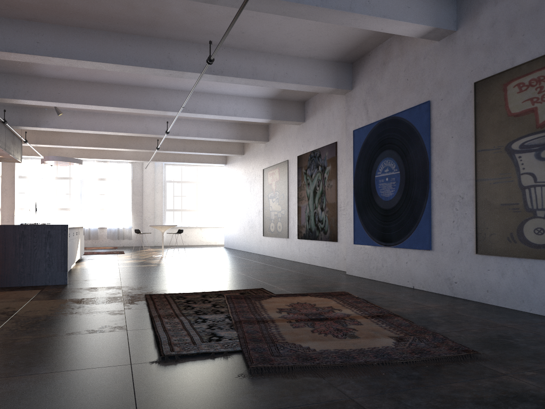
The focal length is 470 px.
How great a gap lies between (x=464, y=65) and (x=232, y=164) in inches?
533

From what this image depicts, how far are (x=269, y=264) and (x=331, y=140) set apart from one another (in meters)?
3.30

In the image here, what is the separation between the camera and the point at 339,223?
32.2 feet

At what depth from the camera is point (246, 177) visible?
54.8 feet

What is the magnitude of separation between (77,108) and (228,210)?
8.09 meters

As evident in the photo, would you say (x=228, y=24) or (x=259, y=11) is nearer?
(x=259, y=11)

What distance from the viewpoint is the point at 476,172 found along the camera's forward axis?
5789 millimetres

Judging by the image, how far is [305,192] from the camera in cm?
1157

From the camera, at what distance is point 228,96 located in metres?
11.0

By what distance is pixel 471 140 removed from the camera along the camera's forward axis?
5890 millimetres

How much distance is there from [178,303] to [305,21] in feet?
14.6

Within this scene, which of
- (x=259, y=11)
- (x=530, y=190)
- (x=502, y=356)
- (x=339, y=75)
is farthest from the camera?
(x=339, y=75)

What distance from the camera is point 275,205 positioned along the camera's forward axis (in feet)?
44.9

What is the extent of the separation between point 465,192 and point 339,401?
13.7ft

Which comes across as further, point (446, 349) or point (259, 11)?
point (259, 11)

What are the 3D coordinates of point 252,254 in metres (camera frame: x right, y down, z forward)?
(-1.28, 1.26, 14.86)

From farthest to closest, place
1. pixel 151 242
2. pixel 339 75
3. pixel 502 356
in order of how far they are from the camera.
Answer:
pixel 151 242
pixel 339 75
pixel 502 356

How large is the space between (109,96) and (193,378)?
8592 mm

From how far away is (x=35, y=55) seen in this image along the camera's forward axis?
6.99 metres

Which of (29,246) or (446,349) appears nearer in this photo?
(446,349)

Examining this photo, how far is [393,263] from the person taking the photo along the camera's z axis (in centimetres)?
753

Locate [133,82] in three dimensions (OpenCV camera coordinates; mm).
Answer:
(-3359, -2801, 9966)

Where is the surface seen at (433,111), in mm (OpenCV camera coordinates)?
(1970, -1451, 6592)
